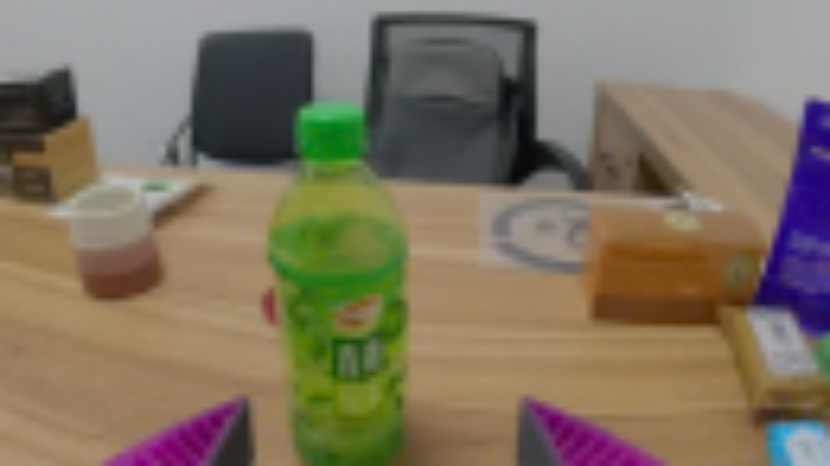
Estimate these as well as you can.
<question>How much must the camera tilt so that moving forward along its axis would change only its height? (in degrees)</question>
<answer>63°.</answer>
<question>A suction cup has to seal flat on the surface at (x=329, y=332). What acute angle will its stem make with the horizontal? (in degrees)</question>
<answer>1°.</answer>
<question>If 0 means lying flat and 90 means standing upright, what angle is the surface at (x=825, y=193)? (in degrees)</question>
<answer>79°.</answer>
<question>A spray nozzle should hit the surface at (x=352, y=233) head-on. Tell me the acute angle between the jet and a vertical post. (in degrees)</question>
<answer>68°.</answer>
